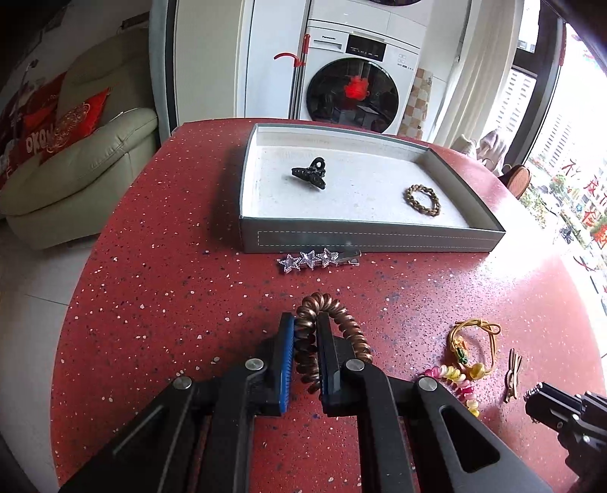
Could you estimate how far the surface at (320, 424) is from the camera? About 10.9 centimeters
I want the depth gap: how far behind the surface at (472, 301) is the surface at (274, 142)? About 12.8 centimeters
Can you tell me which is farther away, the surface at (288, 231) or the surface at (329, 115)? The surface at (329, 115)
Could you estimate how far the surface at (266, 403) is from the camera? About 6.5 centimeters
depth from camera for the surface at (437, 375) About 12.7 centimeters
